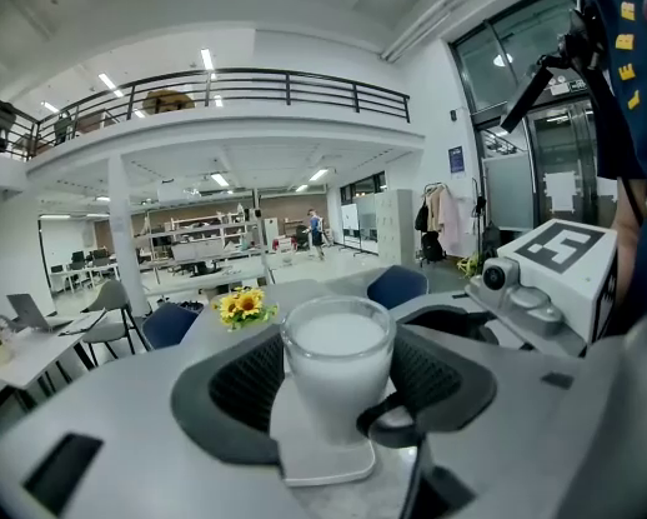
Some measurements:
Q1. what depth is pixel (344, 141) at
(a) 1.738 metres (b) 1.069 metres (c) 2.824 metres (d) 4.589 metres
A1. c

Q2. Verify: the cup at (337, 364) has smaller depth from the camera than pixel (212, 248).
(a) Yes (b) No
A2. a

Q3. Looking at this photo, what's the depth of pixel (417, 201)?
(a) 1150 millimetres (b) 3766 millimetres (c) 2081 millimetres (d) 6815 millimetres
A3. b

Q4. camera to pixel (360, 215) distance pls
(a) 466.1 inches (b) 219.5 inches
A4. b

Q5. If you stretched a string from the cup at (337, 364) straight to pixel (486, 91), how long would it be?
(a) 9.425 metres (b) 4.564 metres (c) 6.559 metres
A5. b

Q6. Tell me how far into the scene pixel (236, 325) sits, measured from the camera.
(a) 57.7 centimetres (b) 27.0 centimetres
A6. a

